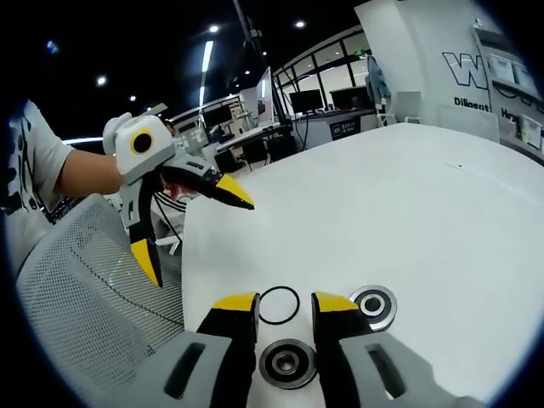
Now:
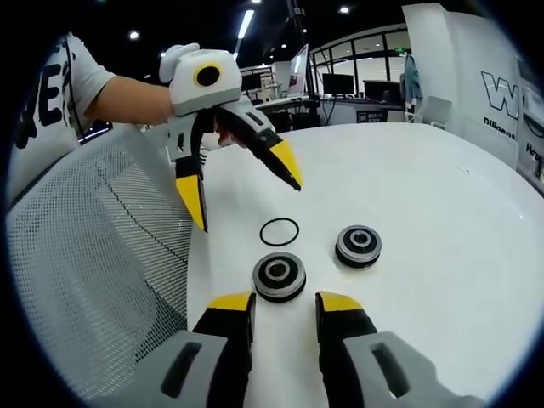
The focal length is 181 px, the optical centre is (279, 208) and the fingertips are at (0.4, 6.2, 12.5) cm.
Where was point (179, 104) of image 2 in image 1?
[126, 174]
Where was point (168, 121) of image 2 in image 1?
[120, 190]
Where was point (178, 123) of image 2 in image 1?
[127, 192]
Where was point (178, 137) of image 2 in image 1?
[128, 205]
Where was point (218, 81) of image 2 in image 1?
[151, 145]
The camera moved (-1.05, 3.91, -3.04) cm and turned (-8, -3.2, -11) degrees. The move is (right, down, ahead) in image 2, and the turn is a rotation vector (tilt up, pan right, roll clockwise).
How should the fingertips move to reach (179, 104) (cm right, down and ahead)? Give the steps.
In image 1: (126, 174)
Lens distortion: too large to triangulate
Depth ≈ 13.8 cm
Right of the camera ≈ -10.0 cm
Down from the camera ≈ -10.4 cm
Offset = (right, down, depth) − fingertips = (-10.0, -10.4, 13.8) − (0.4, 6.2, 12.5) = (-10.4, -16.6, 1.3) cm
Between the fingers? no
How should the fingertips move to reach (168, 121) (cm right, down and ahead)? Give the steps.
In image 1: (120, 190)
Lens distortion: too large to triangulate
Depth ≈ 15.4 cm
Right of the camera ≈ -12.3 cm
Down from the camera ≈ -9.7 cm
Offset = (right, down, depth) − fingertips = (-12.3, -9.7, 15.4) − (0.4, 6.2, 12.5) = (-12.7, -15.9, 2.9) cm
Between the fingers? no
